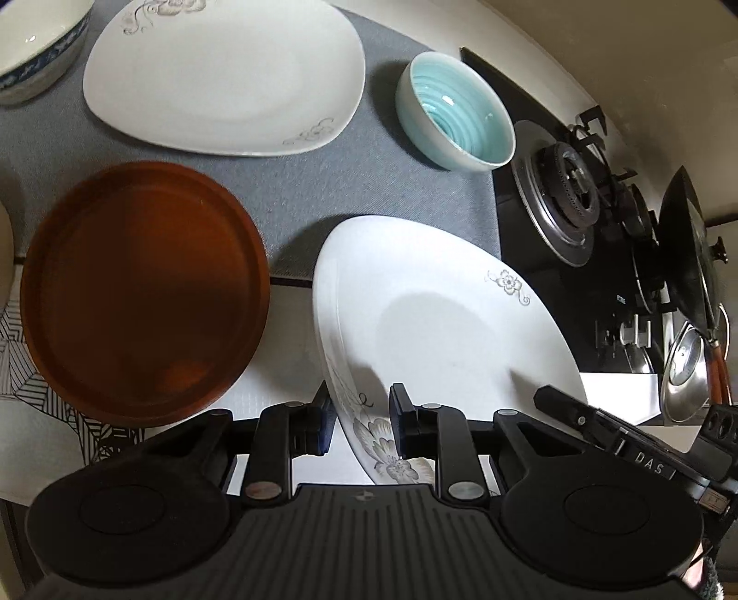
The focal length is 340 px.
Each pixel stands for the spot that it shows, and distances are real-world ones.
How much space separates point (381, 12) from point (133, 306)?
1.245 ft

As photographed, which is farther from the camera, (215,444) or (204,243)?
(204,243)

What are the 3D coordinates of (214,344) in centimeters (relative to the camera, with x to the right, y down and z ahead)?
(-8.2, 1.8, 17.3)

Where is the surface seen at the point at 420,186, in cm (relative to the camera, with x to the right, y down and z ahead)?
(4.2, -10.0, 26.6)

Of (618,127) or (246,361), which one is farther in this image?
(618,127)

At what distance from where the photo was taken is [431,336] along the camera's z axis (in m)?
0.196

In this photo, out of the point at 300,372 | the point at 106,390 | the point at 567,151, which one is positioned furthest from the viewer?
the point at 567,151

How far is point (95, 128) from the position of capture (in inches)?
5.66

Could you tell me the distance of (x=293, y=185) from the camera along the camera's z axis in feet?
0.691

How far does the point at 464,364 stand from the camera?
0.202 meters

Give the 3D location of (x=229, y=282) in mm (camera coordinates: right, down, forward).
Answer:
(-76, -15, 180)

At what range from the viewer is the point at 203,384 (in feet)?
0.546

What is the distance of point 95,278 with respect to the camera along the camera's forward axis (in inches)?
5.63

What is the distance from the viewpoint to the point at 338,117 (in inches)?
7.72

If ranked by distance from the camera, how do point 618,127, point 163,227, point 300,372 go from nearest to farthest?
point 163,227
point 300,372
point 618,127

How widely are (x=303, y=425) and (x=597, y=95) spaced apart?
733mm

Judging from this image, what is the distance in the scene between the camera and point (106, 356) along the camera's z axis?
0.142 meters

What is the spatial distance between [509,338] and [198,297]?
19.7 centimetres

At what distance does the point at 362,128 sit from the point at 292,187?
0.272 feet

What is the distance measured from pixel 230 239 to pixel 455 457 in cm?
16.3

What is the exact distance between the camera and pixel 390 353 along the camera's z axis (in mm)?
177

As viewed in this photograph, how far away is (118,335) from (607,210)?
2.241 feet

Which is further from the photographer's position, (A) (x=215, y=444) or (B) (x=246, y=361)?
(B) (x=246, y=361)
